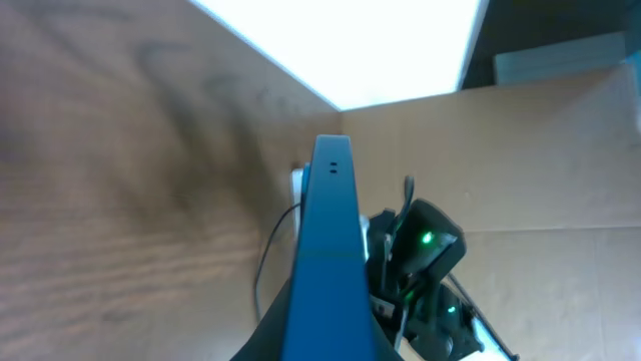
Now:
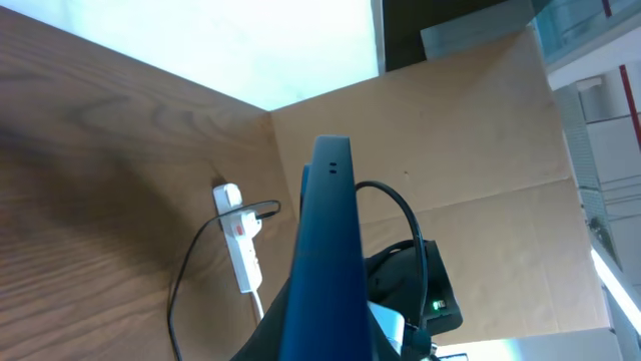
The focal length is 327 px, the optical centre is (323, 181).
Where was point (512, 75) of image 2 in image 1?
[598, 111]
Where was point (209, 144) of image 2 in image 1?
[294, 131]
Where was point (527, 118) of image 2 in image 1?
[607, 157]
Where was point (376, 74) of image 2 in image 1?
[453, 89]
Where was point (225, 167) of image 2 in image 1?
[302, 155]
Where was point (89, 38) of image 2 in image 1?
[227, 23]
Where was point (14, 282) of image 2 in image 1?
[160, 212]
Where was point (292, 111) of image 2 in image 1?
[364, 114]
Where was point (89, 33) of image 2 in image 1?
[229, 18]
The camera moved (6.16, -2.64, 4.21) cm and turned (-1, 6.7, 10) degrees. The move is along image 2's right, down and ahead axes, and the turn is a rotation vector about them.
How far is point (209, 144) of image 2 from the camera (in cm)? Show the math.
Match in image 1: (294, 131)
Lens distortion: small
With the camera's turn undone = (294, 131) rotated by (1, -6.7, -10) degrees = (246, 133)
Parallax in x = 246 - 209 = 37 px
Pixels from centre = 246 - 323 = -77 px
Depth = (focal length × move right - pixels from centre × move ahead) / parallax = (327 × 6.16 - (-77) × 4.21) / 37 = (2014.32 - (-324.17)) / 37 = 2338.49 / 37 = 63.2 cm
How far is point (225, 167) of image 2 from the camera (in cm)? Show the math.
Match in image 1: (302, 155)
Lens distortion: small
With the camera's turn undone = (302, 155) rotated by (1, -6.7, -10) degrees = (258, 156)
Parallax in x = 258 - 225 = 33 px
Pixels from centre = 258 - 323 = -65 px
Depth = (focal length × move right - pixels from centre × move ahead) / parallax = (327 × 6.16 - (-65) × 4.21) / 33 = (2014.32 - (-273.65)) / 33 = 2287.97 / 33 = 69.3 cm
